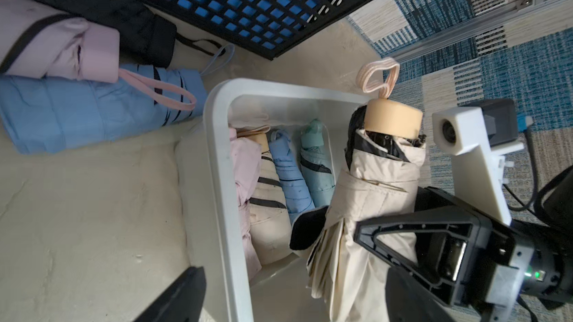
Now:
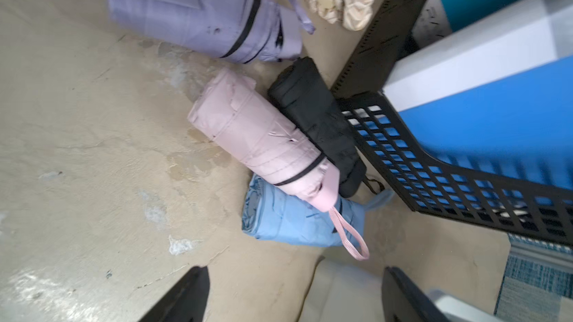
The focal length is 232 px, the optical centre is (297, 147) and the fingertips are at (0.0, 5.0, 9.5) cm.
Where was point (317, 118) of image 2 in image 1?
out of view
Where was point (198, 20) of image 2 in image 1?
out of view
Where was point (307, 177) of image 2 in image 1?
[41, 40]
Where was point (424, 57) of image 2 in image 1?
out of view
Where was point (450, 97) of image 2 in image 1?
out of view
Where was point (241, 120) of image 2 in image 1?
out of view
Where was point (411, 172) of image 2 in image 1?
[225, 8]
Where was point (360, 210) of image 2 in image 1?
[191, 74]
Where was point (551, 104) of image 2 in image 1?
out of view
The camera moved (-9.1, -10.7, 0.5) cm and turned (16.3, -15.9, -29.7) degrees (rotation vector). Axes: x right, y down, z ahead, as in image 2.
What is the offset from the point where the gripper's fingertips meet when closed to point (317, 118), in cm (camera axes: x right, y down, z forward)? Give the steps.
Match in image 1: out of view, so can't triangulate
Depth by eye: about 24.4 cm
Right of the camera: about 2.1 cm
Down from the camera: about -2.9 cm
From the fingertips = (right, down, depth) - fingertips = (2.1, -2.9, 24.4) - (0.0, 5.0, 9.5) = (2.1, -7.9, 14.9) cm
Between the fingers? no
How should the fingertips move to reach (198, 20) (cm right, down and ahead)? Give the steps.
Match in image 1: out of view, so can't triangulate
Depth by eye: about 18.0 cm
Right of the camera: about -7.7 cm
Down from the camera: about -9.3 cm
From the fingertips = (right, down, depth) - fingertips = (-7.7, -9.3, 18.0) - (0.0, 5.0, 9.5) = (-7.7, -14.3, 8.5) cm
Between the fingers? no
